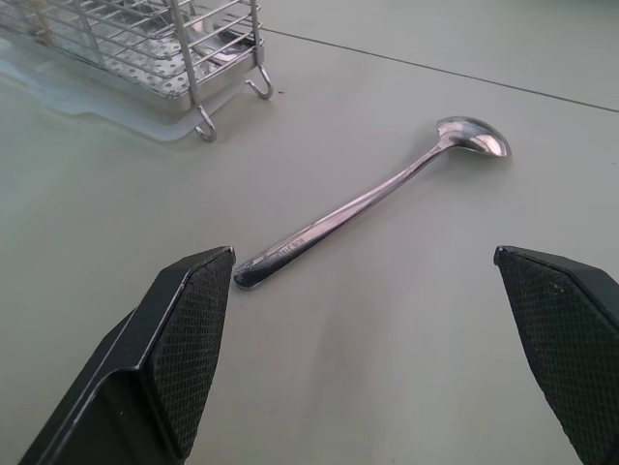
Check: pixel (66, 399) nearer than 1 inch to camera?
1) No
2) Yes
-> 1
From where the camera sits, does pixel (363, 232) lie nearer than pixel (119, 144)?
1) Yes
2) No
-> 1
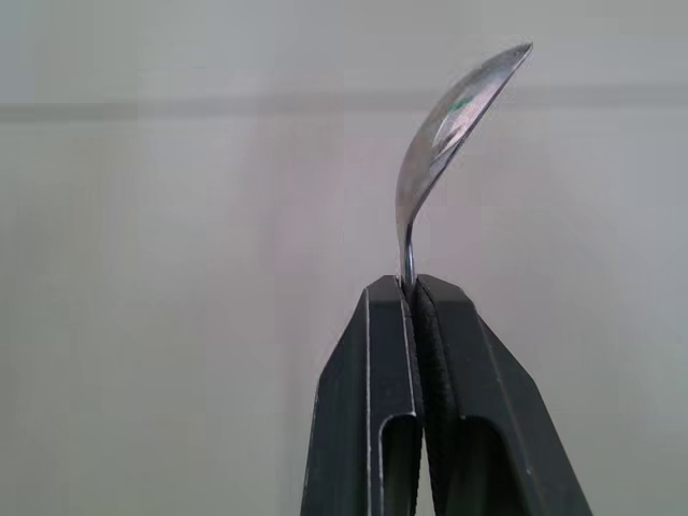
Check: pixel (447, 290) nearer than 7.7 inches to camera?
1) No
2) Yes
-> 2
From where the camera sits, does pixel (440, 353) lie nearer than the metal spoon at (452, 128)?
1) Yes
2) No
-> 1
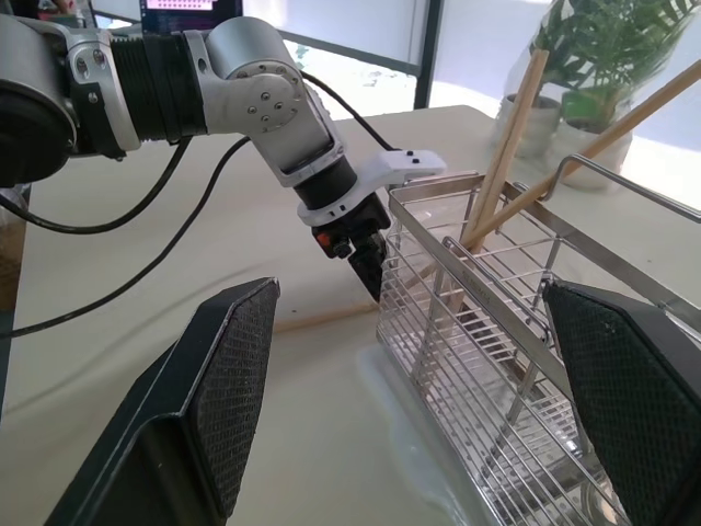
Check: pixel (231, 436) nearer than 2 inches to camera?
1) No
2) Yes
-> 1
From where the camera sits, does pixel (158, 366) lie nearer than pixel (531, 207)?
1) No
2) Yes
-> 2
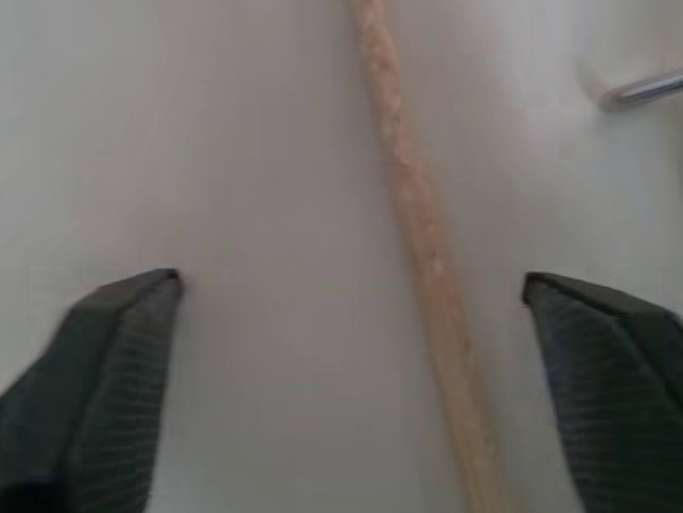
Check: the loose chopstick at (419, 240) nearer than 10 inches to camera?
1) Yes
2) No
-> 1
